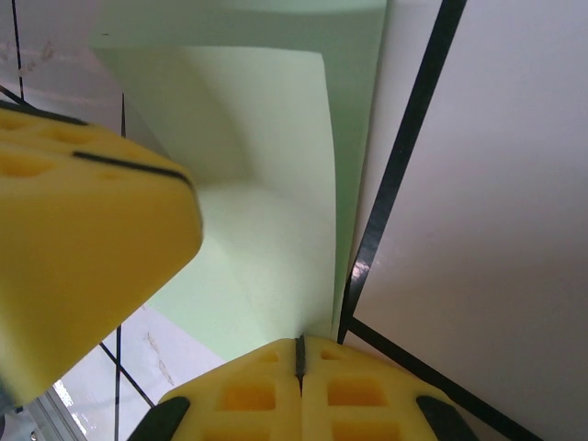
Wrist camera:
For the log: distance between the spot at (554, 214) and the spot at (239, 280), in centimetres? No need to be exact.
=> 8 centimetres.
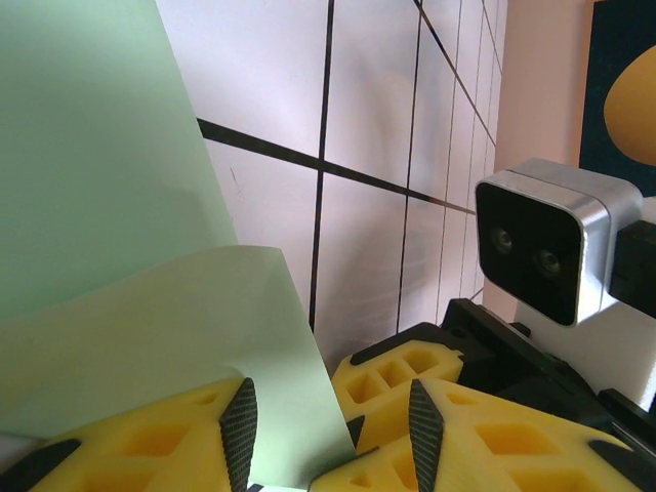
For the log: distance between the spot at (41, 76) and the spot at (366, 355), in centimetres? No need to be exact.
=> 13 centimetres.
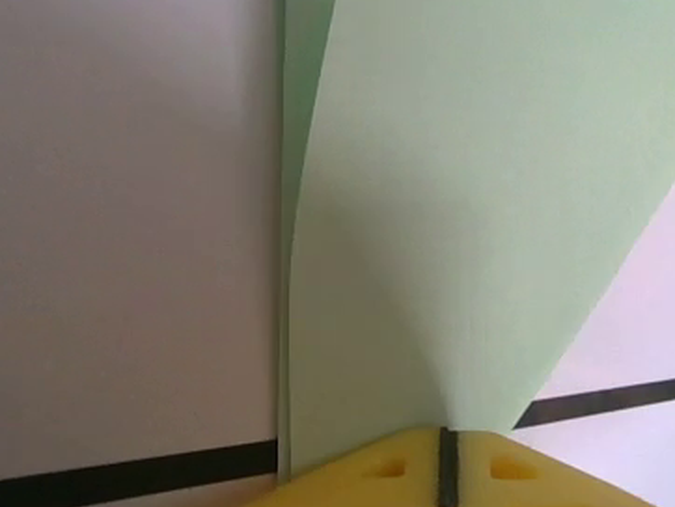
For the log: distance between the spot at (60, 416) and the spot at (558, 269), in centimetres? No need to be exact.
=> 6 centimetres.
